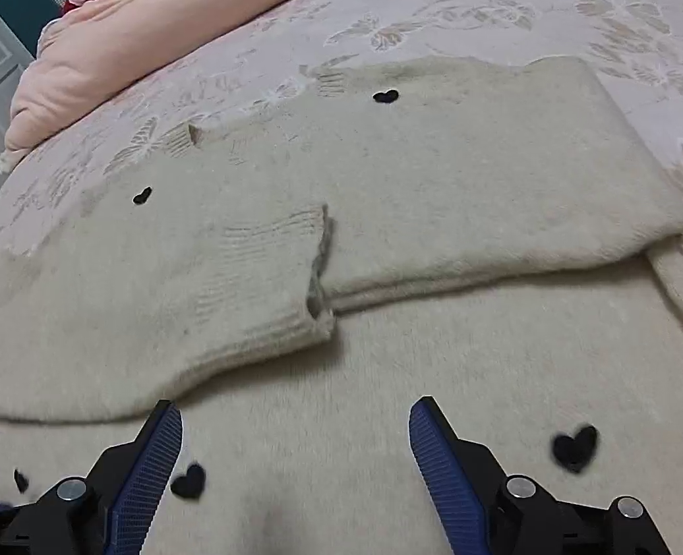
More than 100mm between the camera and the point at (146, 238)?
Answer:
Yes
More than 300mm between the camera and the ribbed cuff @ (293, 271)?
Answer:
No
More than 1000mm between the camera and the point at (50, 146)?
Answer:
No
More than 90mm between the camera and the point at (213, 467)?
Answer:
Yes
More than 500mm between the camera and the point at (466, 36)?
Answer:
No
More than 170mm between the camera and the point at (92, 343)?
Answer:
Yes
